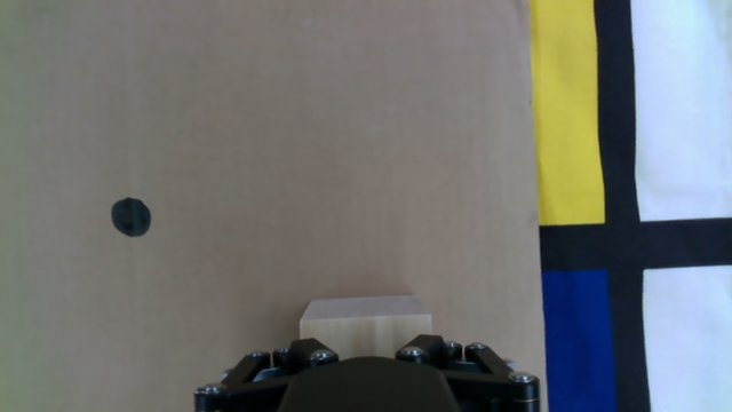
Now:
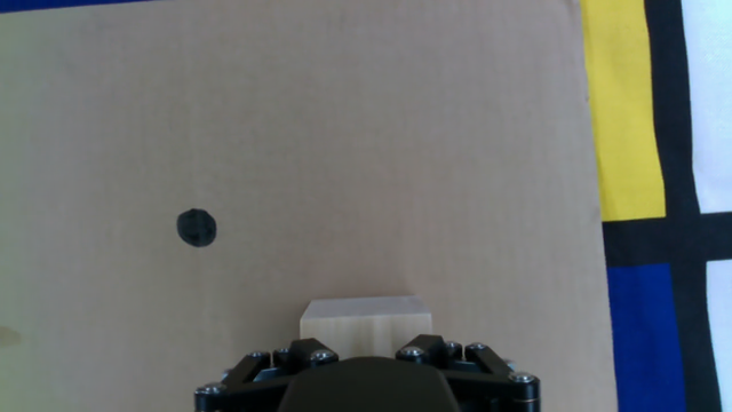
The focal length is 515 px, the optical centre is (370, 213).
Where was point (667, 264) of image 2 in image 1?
[604, 271]
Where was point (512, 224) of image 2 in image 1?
[450, 225]
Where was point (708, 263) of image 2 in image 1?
[645, 272]
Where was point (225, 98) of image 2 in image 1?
[165, 87]
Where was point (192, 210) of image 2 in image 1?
[127, 199]
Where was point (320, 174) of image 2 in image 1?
[259, 168]
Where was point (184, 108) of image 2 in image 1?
[123, 95]
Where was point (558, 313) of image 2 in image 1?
[491, 315]
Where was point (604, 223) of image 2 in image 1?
[541, 228]
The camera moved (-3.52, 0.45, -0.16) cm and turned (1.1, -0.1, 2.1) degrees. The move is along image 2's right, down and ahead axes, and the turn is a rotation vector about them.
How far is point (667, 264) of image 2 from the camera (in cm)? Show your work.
Match in image 1: (604, 271)
Lens distortion: small
With the camera's turn undone = (604, 271) rotated by (-1.1, 0.1, -2.1) degrees = (608, 272)
Parallax in x = 608 - 667 = -59 px
Pixels from centre = 608 - 370 = 238 px
Depth = (focal length × move right - pixels from centre × move ahead) / parallax = (515 × (-3.52) - 238 × (-0.16)) / (-59) = (-1812.8 - (-38.08)) / (-59) = -1774.72 / (-59) = 30.1 cm
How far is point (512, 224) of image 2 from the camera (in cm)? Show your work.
Match in image 1: (450, 225)
Lens distortion: small
With the camera's turn undone = (450, 225) rotated by (-1.1, 0.1, -2.1) degrees = (452, 232)
Parallax in x = 452 - 512 = -60 px
Pixels from centre = 452 - 370 = 82 px
Depth = (focal length × move right - pixels from centre × move ahead) / parallax = (515 × (-3.52) - 82 × (-0.16)) / (-60) = (-1812.8 - (-13.12)) / (-60) = -1799.68 / (-60) = 30.0 cm
